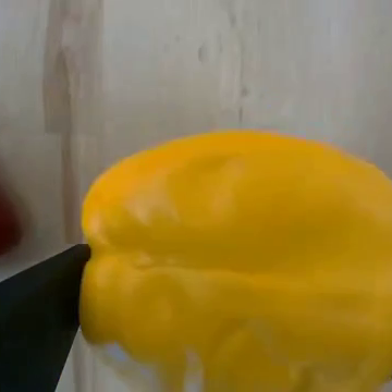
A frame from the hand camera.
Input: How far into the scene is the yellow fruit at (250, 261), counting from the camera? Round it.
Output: Around 7 cm.
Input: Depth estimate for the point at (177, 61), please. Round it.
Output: Roughly 13 cm.
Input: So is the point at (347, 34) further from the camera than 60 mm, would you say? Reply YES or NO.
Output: YES
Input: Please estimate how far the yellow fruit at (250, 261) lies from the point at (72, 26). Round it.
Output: Approximately 11 cm.
